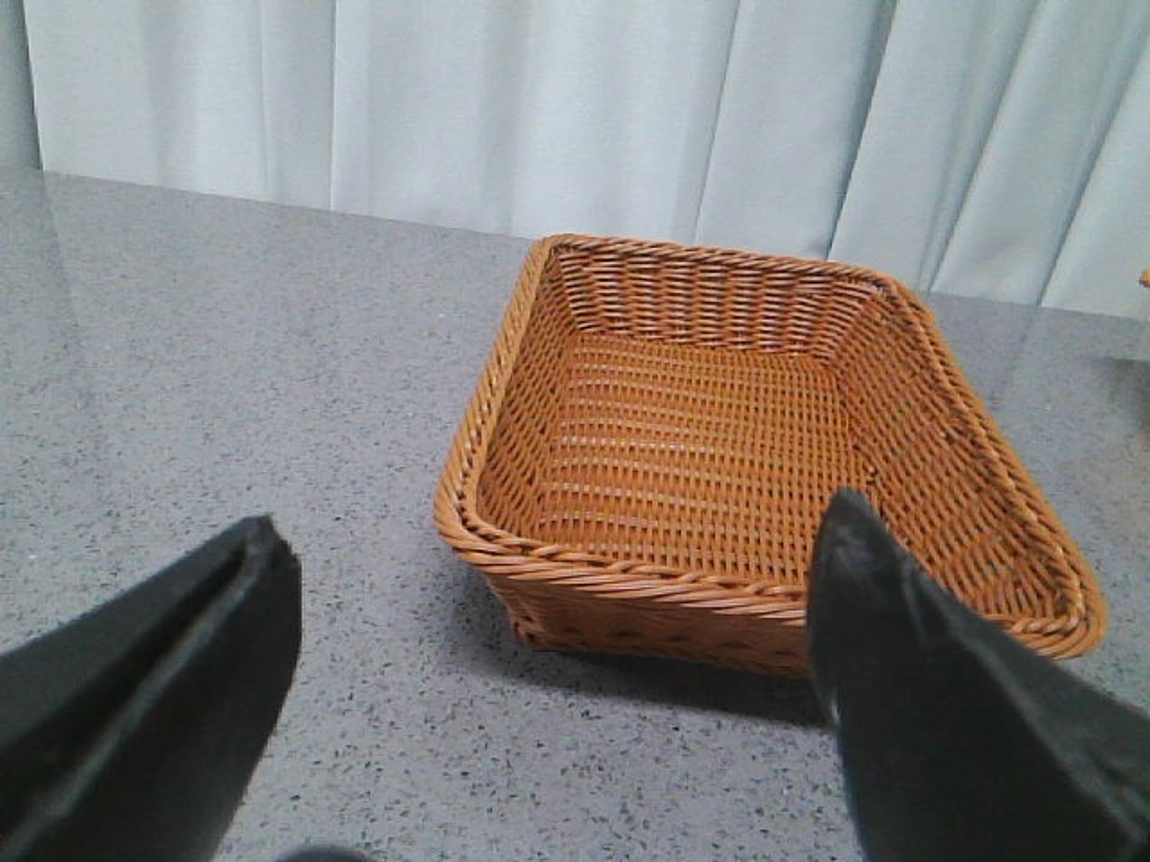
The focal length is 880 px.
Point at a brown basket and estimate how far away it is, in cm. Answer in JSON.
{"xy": [755, 449], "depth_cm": 48.4}
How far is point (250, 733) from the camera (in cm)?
9.4
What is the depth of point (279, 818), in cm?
28.0
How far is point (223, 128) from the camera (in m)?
0.746
